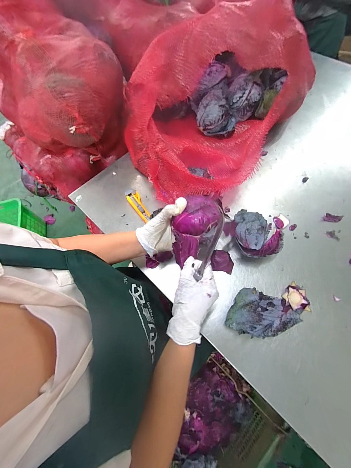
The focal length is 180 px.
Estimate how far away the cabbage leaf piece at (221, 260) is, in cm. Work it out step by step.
Endpoints: (222, 250), (222, 271)
Real size ≈ 5.6 cm
Size in pixels = 271 - 250 = 21 px
Distance = focal length · real size / size in pixels = 180 · 5.6 / 21 = 48.0 cm
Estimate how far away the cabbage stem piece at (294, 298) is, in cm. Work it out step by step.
Endpoints: (294, 282), (294, 310)
Real size ≈ 6.7 cm
Size in pixels = 310 - 282 = 28 px
Distance = focal length · real size / size in pixels = 180 · 6.7 / 28 = 43.1 cm
